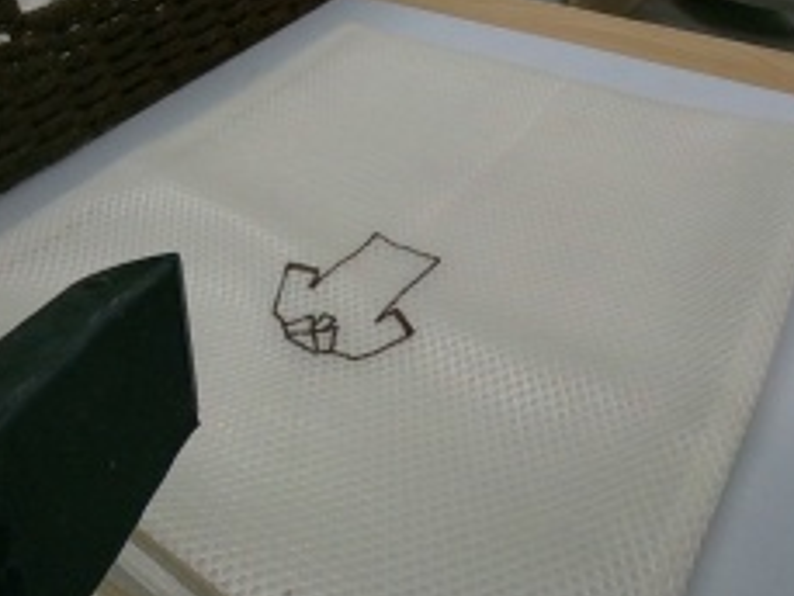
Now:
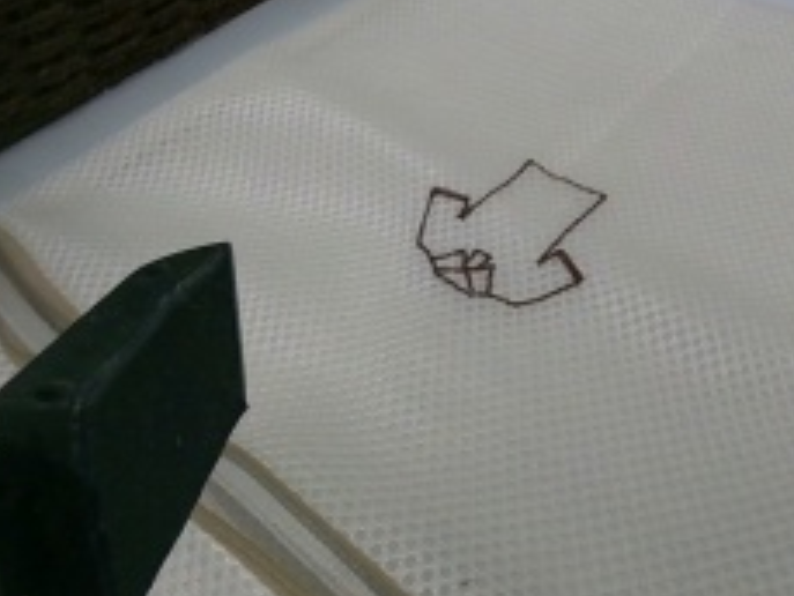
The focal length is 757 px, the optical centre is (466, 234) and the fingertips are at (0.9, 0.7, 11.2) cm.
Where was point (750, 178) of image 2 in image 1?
[566, 235]
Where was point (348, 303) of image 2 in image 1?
[207, 368]
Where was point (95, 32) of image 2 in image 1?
out of view
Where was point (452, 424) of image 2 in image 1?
[292, 464]
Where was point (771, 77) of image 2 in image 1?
[592, 148]
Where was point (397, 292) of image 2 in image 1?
[253, 356]
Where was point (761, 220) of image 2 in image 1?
[571, 270]
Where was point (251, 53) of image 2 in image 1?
[131, 154]
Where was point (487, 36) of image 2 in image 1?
[347, 126]
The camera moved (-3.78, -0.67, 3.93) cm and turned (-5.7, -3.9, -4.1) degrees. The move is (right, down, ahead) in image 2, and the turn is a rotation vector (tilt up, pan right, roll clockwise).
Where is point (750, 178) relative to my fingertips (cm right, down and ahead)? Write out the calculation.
Same point in image 1: (566, 235)
Lens distortion: small
With the camera's turn undone = (566, 235) rotated by (5.7, 3.9, 4.1) degrees = (622, 168)
Parallax in x = 622 - 750 = -128 px
Pixels from centre = 622 - 466 = 156 px
Depth = (focal length × move right - pixels from centre × move ahead) / parallax = (757 × (-3.78) - 156 × 3.93) / (-128) = (-2861.46 - 613.08) / (-128) = -3474.54 / (-128) = 27.1 cm
Right of the camera = (x - centre x) × depth / focal length = (750 - 466) × 27.1 / 757 = 10.2 cm
Down from the camera = (y - centre y) × depth / focal length = (178 - 234) × 27.1 / 757 = -2.0 cm
From the fingertips = (right, down, depth) - fingertips = (10.2, -2.0, 27.1) - (0.9, 0.7, 11.2) = (9.3, -2.7, 15.9) cm
Between the fingers? no
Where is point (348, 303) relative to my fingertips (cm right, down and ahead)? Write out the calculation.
Same point in image 1: (207, 368)
Lens distortion: small
With the camera's turn undone = (207, 368) rotated by (5.7, 3.9, 4.1) degrees = (260, 273)
Parallax in x = 260 - 348 = -88 px
Pixels from centre = 260 - 466 = -206 px
Depth = (focal length × move right - pixels from centre × move ahead) / parallax = (757 × (-3.78) - (-206) × 3.93) / (-88) = (-2861.46 - (-809.58)) / (-88) = -2051.88 / (-88) = 23.3 cm
Right of the camera = (x - centre x) × depth / focal length = (348 - 466) × 23.3 / 757 = -3.6 cm
Down from the camera = (y - centre y) × depth / focal length = (303 - 234) × 23.3 / 757 = 2.1 cm
From the fingertips = (right, down, depth) - fingertips = (-3.6, 2.1, 23.3) - (0.9, 0.7, 11.2) = (-4.5, 1.4, 12.1) cm
Between the fingers? no
